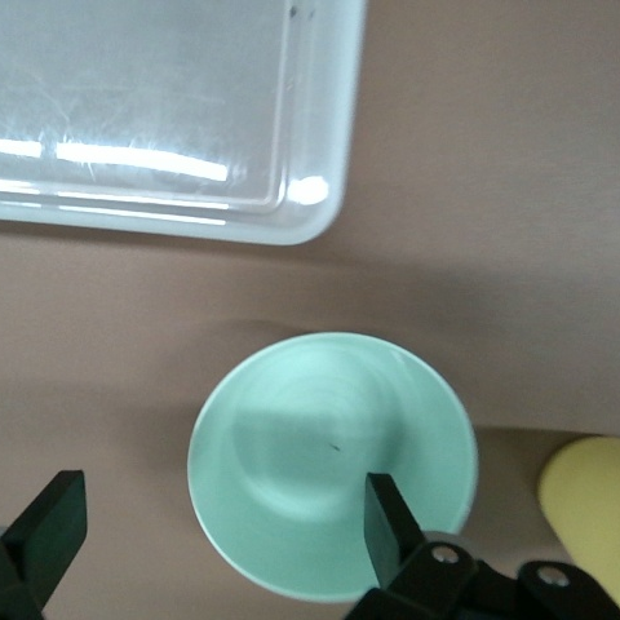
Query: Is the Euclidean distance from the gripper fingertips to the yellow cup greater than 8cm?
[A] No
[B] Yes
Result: B
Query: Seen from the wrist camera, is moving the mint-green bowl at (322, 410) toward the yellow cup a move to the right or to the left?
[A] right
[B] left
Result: A
